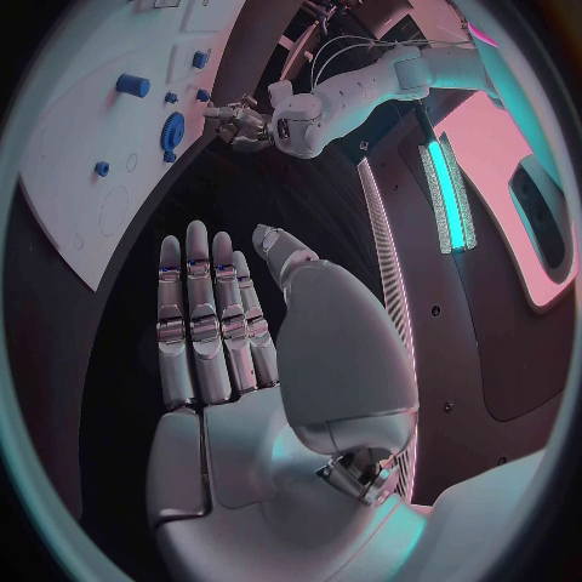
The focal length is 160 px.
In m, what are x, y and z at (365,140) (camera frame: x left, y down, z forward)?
(-1.340, -2.056, 2.126)

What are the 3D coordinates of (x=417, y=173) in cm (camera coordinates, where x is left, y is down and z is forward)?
(-163.6, -117.1, 144.1)

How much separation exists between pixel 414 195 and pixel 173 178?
2.270 m

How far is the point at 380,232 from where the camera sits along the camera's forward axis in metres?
1.803

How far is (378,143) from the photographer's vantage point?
6.894 ft

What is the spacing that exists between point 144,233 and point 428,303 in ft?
6.273

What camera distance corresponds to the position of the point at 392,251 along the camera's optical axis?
1657mm

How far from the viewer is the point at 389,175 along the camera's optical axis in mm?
1849

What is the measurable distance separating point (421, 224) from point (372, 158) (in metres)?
1.476

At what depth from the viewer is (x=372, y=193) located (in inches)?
80.70

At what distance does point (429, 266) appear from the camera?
48.78 inches

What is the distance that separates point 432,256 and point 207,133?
1898mm

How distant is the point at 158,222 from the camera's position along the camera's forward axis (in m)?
0.318

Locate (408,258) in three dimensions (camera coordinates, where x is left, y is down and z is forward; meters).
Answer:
(-1.326, -0.281, 1.479)

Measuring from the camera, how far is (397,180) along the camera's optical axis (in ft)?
5.690

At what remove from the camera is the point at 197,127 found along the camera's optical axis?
0.955ft

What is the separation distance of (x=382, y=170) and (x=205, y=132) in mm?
2601
